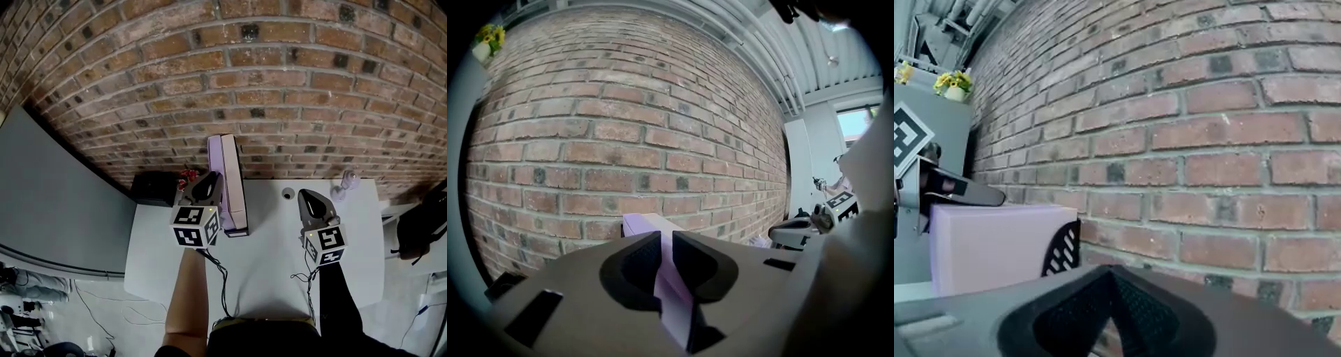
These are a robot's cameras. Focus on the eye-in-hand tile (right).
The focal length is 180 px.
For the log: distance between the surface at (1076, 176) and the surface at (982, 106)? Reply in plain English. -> Around 92 centimeters, point to point.
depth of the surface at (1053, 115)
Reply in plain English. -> Depth: 45 centimeters.
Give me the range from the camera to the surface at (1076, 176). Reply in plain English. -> About 38 centimeters.
